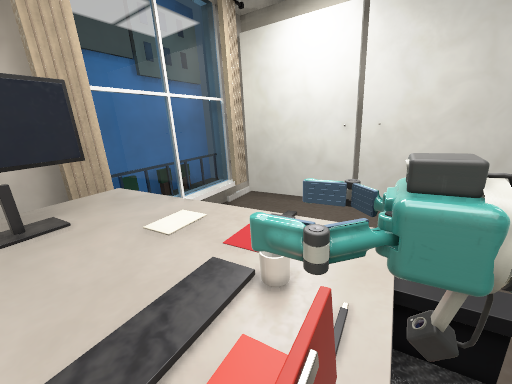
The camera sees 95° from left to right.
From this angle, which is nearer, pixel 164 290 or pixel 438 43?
pixel 164 290

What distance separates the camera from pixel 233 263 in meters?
0.665

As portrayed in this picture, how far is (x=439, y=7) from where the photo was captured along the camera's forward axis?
2309mm

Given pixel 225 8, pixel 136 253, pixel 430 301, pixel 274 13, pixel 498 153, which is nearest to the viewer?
pixel 430 301

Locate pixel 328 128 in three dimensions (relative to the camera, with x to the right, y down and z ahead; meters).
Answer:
(0.977, -0.856, 3.145)

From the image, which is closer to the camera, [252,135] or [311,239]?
[311,239]

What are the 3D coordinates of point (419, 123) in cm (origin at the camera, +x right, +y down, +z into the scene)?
(184.6, -77.4, 263.5)

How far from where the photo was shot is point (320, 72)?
3.010 m

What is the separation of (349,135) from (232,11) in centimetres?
213.8

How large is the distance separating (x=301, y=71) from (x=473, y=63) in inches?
69.86

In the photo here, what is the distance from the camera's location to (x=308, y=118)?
3243 mm

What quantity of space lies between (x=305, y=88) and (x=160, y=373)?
3.355 meters

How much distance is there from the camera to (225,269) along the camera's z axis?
0.639 m

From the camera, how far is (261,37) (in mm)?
3271

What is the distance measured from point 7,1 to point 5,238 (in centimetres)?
159.9

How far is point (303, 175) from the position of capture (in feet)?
11.505

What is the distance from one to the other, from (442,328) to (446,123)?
3.149 metres

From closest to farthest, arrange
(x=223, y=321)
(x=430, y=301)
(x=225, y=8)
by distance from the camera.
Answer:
(x=223, y=321) < (x=430, y=301) < (x=225, y=8)

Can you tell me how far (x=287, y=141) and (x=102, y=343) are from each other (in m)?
3.313

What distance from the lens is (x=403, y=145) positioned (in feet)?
9.081

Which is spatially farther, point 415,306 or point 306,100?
point 306,100

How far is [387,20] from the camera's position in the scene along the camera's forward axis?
2536 mm

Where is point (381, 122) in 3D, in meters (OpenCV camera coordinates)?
(1.515, -0.839, 2.818)
